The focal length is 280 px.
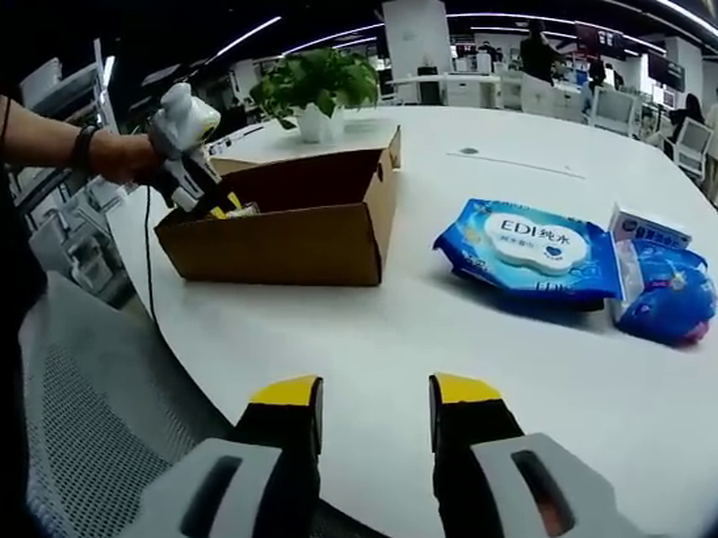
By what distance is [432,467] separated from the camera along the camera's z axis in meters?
0.139

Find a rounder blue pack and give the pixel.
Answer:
(668, 294)

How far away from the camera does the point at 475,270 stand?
0.751 feet

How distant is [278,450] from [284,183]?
1.247 feet

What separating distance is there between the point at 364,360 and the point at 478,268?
12.3 centimetres

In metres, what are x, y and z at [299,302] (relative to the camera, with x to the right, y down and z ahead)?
(-0.060, 0.034, 0.276)

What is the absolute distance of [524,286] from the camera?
7.83 inches

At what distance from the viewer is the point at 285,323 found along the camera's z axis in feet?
0.846

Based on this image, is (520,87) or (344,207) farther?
(520,87)

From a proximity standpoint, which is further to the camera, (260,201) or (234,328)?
(260,201)

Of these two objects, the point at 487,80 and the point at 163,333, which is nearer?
the point at 163,333

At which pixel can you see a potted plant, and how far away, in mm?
[314, 84], 601 mm

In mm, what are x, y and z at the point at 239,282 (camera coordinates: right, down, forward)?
(-147, 18, 319)

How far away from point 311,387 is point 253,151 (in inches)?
38.23

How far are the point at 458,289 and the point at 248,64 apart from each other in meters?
6.714

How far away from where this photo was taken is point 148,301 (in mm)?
329

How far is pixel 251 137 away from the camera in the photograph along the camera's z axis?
1.180 m

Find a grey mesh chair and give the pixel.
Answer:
(110, 419)

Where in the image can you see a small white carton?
(649,225)

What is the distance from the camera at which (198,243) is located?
289 mm

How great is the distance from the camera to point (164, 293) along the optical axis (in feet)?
1.103
